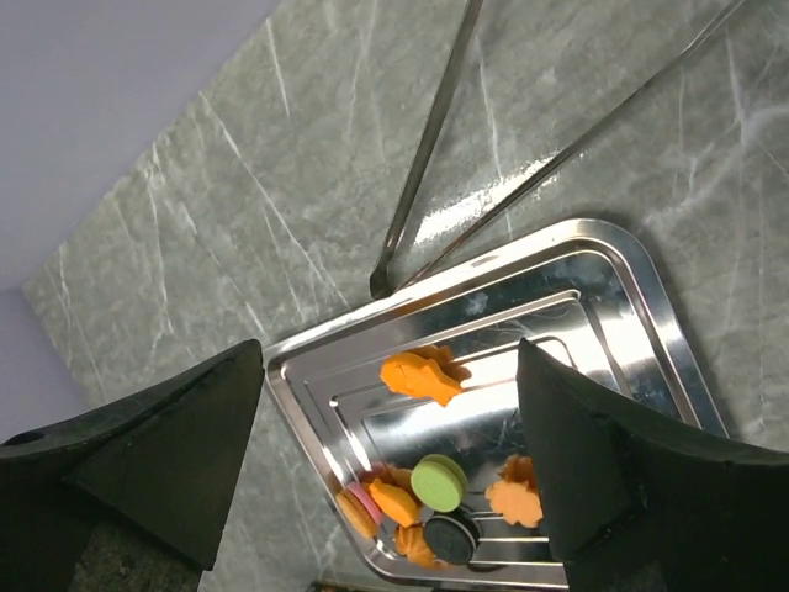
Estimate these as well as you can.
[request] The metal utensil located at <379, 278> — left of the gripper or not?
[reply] yes
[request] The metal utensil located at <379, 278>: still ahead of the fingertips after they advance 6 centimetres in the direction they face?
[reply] yes
